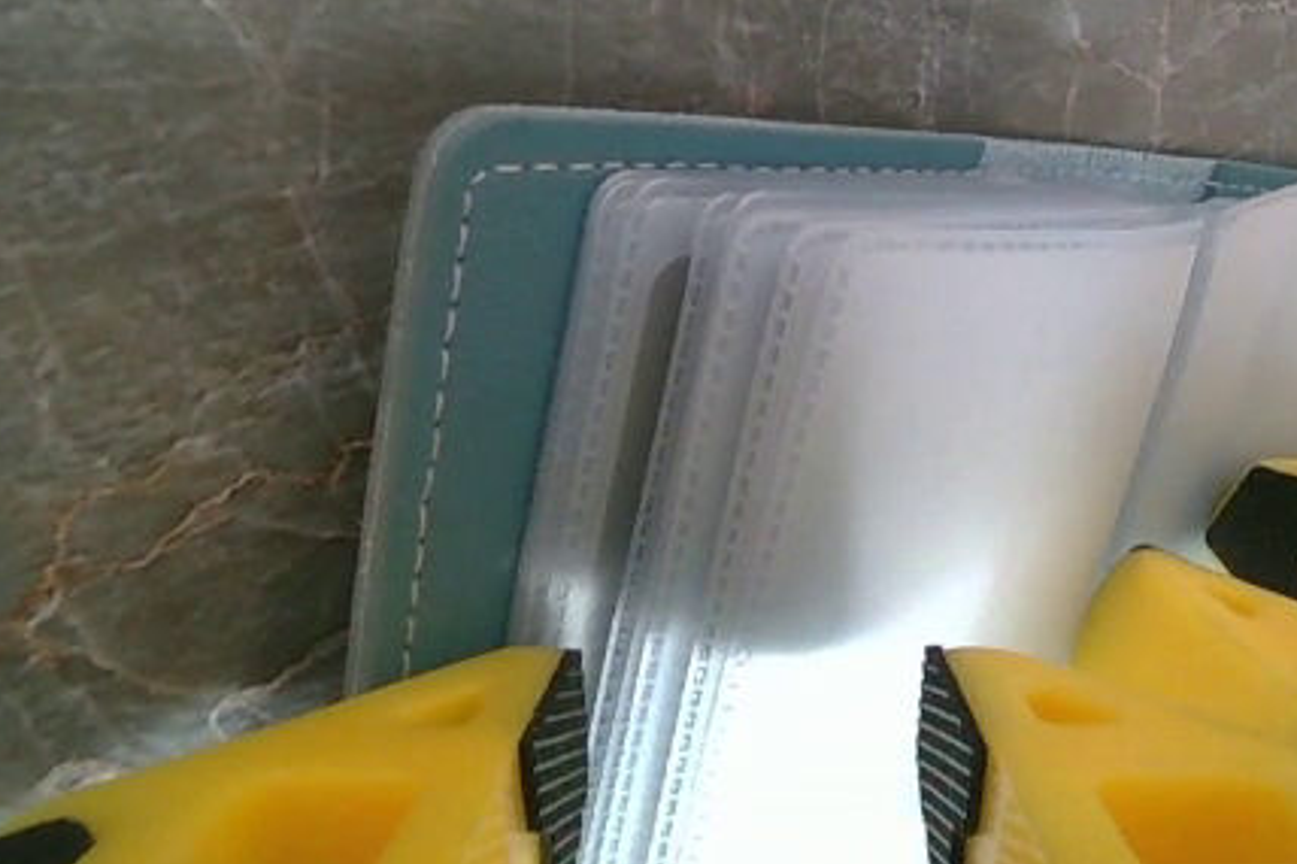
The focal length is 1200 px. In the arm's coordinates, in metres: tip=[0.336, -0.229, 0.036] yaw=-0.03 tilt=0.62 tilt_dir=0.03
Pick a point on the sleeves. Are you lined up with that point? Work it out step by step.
Sleeves: at (934, 410)
Going straight down, the gripper lands at: (682, 630)
Gap right in the image: about 0.027 m
Gap up in the image: about 0.013 m
Image right, in the arm's axes = (cos(yaw), sin(yaw)) = (cos(-0.03), sin(-0.03)) = (1.000, -0.030)
Image up, in the arm's axes = (-sin(yaw), cos(yaw)) = (0.030, 1.000)
Move = gap right * image right + gap up * image up = 0.027 * (1.000, -0.030) + 0.013 * (0.030, 1.000) = (0.027, 0.012) m
Goal = tip + move = (0.336, -0.229) + (0.027, 0.012) = (0.363, -0.217) m
Distance to move = sqrt(0.027^2 + 0.012^2) = 0.030 m
Lined up (within 0.02 m)? 0.030 >= 0.02, so no
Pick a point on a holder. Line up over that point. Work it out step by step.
Holder: at (474, 353)
Going straight down, the gripper lands at: (682, 630)
Gap right in the image: about -0.012 m
Gap up in the image: about 0.027 m
Image right, in the arm's axes = (cos(yaw), sin(yaw)) = (cos(-0.03), sin(-0.03)) = (1.000, -0.030)
Image up, in the arm's axes = (-sin(yaw), cos(yaw)) = (0.030, 1.000)
Move = gap right * image right + gap up * image up = -0.012 * (1.000, -0.030) + 0.027 * (0.030, 1.000) = (-0.011, 0.027) m
Goal = tip + move = (0.336, -0.229) + (-0.011, 0.027) = (0.325, -0.202) m
Distance to move = sqrt((-0.011)^2 + 0.027^2) = 0.029 m
Lined up before the move (within 0.02 m)? 0.029 >= 0.02, so no
